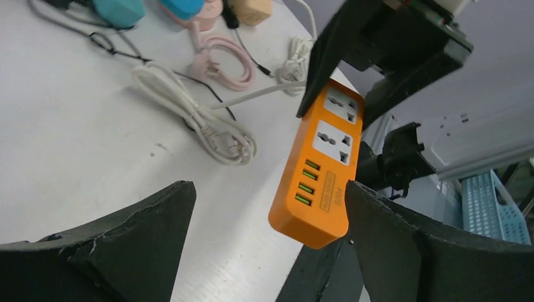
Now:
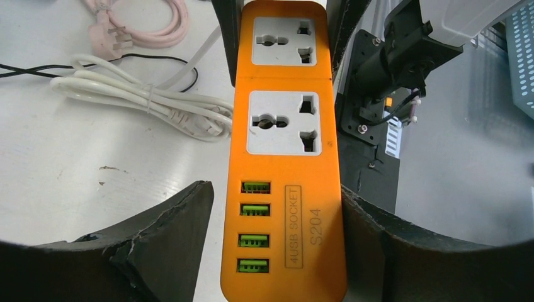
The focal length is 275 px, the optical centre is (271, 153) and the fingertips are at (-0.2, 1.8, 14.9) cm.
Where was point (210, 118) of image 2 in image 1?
[237, 139]
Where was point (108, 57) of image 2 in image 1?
[198, 76]
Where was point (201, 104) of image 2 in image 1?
[233, 128]
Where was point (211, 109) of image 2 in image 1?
[240, 134]
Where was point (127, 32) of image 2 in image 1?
[215, 68]
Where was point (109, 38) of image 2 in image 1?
[205, 65]
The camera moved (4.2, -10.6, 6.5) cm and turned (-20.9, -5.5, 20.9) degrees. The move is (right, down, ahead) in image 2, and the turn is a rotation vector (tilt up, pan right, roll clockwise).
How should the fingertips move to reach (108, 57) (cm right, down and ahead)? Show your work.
In image 1: (198, 76)
Lens distortion: small
Corrected for the turn = (198, 76) rotated by (20.9, 5.5, -20.9) degrees = (170, -10)
Shift in y = -10 - 57 = -67 px
Pixels from centre = -10 - 153 = -163 px
Depth = (focal length * move down - pixels from centre * move ahead) / shift = (275 * (-10.6) - (-163) * 6.5) / (-67) = (-2915 - (-1059.5)) / (-67) = -1855.5 / (-67) = 27.7 cm
Right of the camera: about -16.6 cm
Down from the camera: about -9.8 cm
Offset = (right, down, depth) - fingertips = (-16.6, -9.8, 27.7) - (-0.2, 1.8, 14.9) = (-16.4, -11.6, 12.8) cm
Between the fingers? no
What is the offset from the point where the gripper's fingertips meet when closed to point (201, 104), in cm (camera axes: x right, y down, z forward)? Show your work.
In image 1: (233, 128)
Lens distortion: small
Corrected for the turn = (233, 128) rotated by (20.9, 5.5, -20.9) degrees = (231, 34)
Shift in y = 34 - 104 = -70 px
Pixels from centre = 34 - 153 = -119 px
Depth = (focal length * move down - pixels from centre * move ahead) / shift = (275 * (-10.6) - (-119) * 6.5) / (-70) = (-2915 - (-773.5)) / (-70) = -2141.5 / (-70) = 30.6 cm
Right of the camera = (x - centre x) * depth / focal length = (201 - 271) * 30.6 / 275 = -7.8 cm
Down from the camera = (y - centre y) * depth / focal length = (104 - 153) * 30.6 / 275 = -5.5 cm
Offset = (right, down, depth) - fingertips = (-7.8, -5.5, 30.6) - (-0.2, 1.8, 14.9) = (-7.6, -7.3, 15.7) cm
Between the fingers? no
